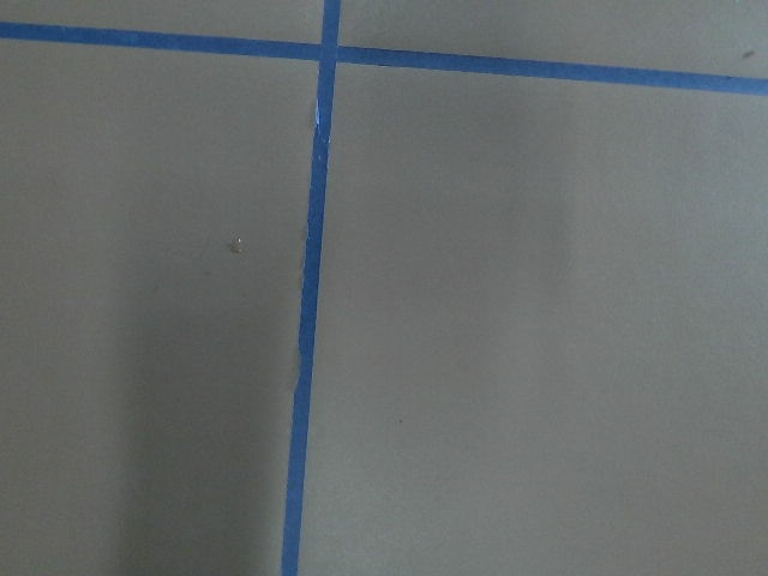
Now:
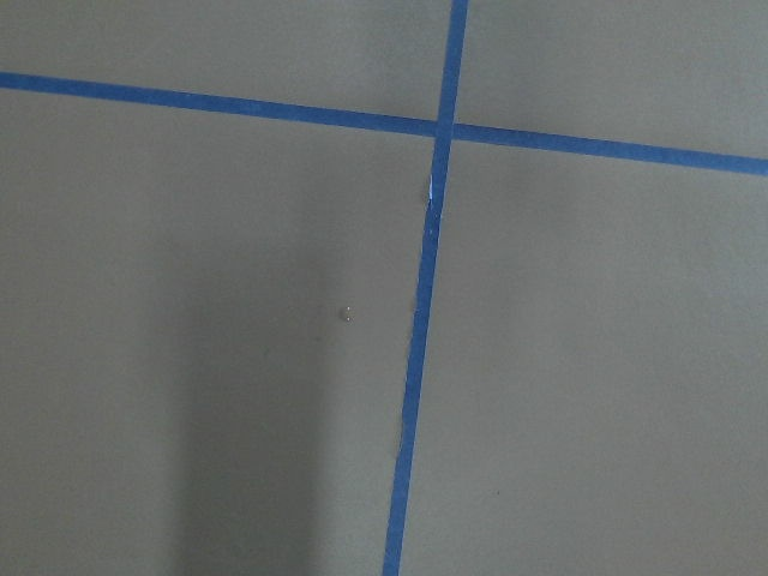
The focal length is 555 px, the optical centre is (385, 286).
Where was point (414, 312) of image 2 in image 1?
[306, 241]
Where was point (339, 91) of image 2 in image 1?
[218, 18]
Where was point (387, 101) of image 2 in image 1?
[268, 26]
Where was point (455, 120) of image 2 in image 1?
[339, 42]
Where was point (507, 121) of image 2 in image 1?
[392, 42]
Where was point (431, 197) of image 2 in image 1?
[318, 122]
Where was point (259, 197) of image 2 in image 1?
[141, 130]
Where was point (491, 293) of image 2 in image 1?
[384, 218]
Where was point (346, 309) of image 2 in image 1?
[235, 240]
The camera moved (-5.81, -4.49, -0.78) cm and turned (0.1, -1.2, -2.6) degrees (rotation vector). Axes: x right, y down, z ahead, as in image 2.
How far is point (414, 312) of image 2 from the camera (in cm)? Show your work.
Same point in image 1: (306, 241)
Lens distortion: small
Corrected for the turn = (306, 241) rotated by (-0.1, 1.2, 2.6) degrees = (320, 239)
Parallax in x = 320 - 414 = -94 px
Pixels from centre = 320 - 385 = -65 px
Depth = (focal length × move right - pixels from centre × move ahead) / parallax = (555 × (-5.81) - (-65) × (-0.78)) / (-94) = (-3224.55 - 50.7) / (-94) = -3275.25 / (-94) = 34.8 cm
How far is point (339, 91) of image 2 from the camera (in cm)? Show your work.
Same point in image 1: (218, 18)
Lens distortion: small
Corrected for the turn = (218, 18) rotated by (-0.1, 1.2, 2.6) degrees = (243, 14)
Parallax in x = 243 - 339 = -96 px
Pixels from centre = 243 - 385 = -142 px
Depth = (focal length × move right - pixels from centre × move ahead) / parallax = (555 × (-5.81) - (-142) × (-0.78)) / (-96) = (-3224.55 - 110.76) / (-96) = -3335.31 / (-96) = 34.7 cm
